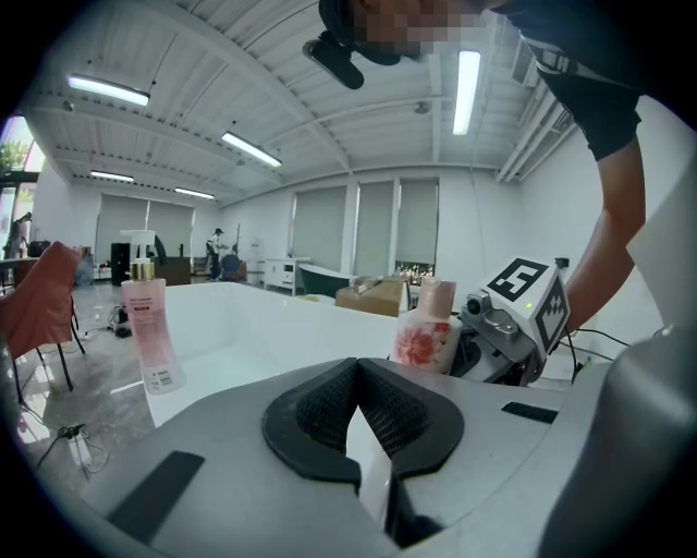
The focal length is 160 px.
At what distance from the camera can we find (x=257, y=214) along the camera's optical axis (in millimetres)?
4336

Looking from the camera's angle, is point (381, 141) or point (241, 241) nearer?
point (381, 141)

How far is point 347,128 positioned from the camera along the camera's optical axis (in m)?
2.339

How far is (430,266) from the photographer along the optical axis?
304.8 cm

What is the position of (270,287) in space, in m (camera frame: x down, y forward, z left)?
(0.216, 3.866, 2.060)

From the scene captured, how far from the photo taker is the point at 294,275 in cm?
354.6

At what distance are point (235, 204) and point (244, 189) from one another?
0.651 metres

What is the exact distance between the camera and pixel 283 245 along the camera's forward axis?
13.276 ft

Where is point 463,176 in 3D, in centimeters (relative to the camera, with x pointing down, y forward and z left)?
(-200.7, 255.9, -215.4)

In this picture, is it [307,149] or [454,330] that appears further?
[307,149]

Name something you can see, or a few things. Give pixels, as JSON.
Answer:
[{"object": "tall pink bottle", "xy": [150, 331]}]

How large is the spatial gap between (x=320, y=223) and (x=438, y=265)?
9.049 ft

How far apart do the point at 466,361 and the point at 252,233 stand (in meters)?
5.523

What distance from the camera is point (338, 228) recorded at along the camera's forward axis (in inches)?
143.77

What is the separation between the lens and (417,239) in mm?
3115

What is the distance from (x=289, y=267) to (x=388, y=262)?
2.185 metres

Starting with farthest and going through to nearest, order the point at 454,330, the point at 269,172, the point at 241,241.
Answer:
1. the point at 241,241
2. the point at 269,172
3. the point at 454,330

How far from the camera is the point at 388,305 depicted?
69.28 inches
